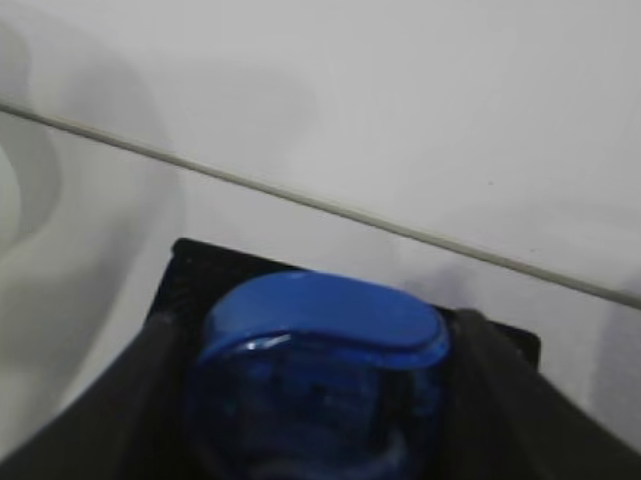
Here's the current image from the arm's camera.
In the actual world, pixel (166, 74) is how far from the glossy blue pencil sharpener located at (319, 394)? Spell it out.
nine inches
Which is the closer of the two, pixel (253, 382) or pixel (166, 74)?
pixel (253, 382)
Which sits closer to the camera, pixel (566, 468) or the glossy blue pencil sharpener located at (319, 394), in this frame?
pixel (566, 468)
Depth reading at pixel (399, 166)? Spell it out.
eleven inches
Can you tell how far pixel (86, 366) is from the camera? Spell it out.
nine inches
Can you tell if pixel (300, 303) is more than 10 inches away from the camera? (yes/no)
no
